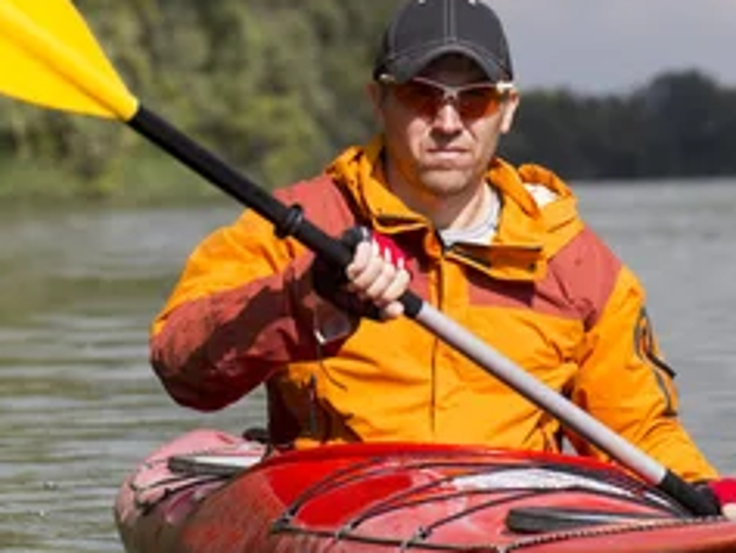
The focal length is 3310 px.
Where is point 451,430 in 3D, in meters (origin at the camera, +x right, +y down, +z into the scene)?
(0.18, 0.32, 6.96)

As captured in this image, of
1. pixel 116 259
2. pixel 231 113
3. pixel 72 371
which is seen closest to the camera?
pixel 72 371

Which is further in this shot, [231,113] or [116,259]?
[231,113]

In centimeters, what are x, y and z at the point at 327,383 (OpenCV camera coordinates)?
(-8, 22, 697)

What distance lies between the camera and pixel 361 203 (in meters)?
6.81

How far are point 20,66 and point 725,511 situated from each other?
2.14 m

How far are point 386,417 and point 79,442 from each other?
487 cm

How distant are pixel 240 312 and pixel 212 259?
0.41m

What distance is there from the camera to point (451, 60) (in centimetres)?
659

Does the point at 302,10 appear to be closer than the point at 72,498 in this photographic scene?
No

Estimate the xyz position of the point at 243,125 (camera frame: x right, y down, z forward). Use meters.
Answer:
(-2.21, -2.68, 59.06)

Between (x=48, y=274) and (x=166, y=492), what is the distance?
54.1 ft

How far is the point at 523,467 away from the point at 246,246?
31.0 inches

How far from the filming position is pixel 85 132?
46.5 metres

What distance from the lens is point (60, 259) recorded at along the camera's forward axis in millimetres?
26951

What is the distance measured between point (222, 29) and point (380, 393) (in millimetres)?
50654

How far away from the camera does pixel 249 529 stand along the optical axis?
22.6 feet

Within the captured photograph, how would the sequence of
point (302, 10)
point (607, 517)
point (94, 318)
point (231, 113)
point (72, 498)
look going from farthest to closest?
point (302, 10) → point (231, 113) → point (94, 318) → point (72, 498) → point (607, 517)

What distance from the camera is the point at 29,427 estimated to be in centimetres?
1224

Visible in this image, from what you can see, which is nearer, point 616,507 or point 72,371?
point 616,507

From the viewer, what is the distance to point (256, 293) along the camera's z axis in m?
6.49

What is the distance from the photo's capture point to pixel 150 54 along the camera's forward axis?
55.5 m

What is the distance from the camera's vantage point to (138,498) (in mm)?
7850
